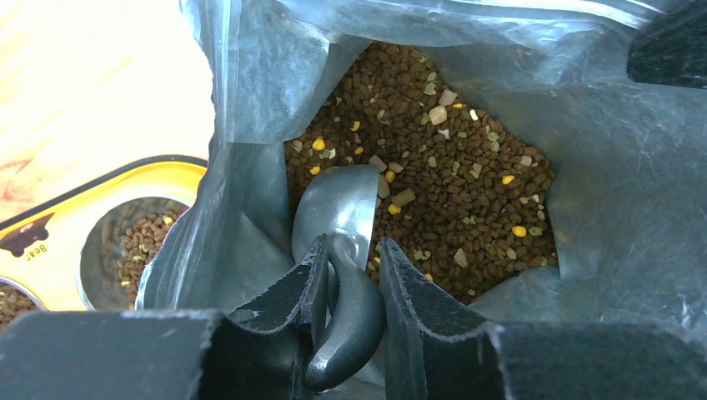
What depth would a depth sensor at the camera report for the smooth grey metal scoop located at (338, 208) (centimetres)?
17.8cm
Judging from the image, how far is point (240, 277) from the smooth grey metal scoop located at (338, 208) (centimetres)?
6.0cm
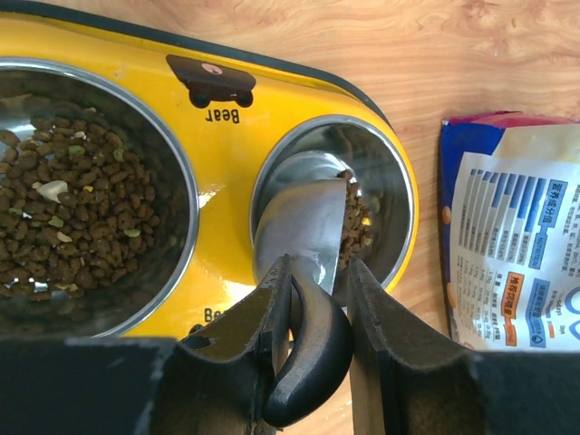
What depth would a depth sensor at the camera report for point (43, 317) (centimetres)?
21.5cm
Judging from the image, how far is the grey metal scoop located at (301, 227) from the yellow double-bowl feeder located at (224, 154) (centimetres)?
7.7cm
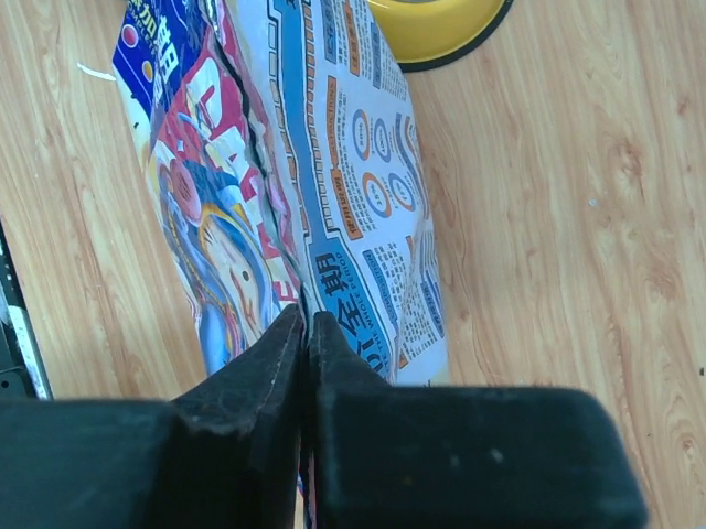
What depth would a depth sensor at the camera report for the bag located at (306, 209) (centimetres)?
17.3cm
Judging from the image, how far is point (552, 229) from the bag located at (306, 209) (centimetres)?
33.3cm
